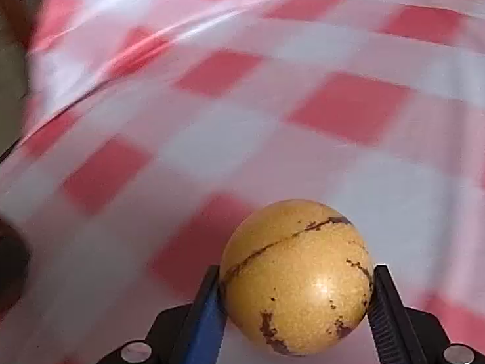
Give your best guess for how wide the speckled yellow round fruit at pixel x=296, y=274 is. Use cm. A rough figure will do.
4
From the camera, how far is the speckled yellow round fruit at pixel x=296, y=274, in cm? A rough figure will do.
10
